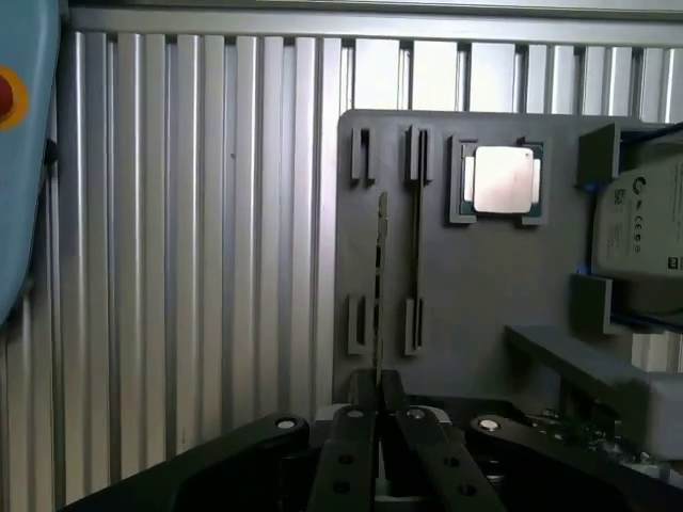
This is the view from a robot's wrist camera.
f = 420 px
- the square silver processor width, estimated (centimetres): 5
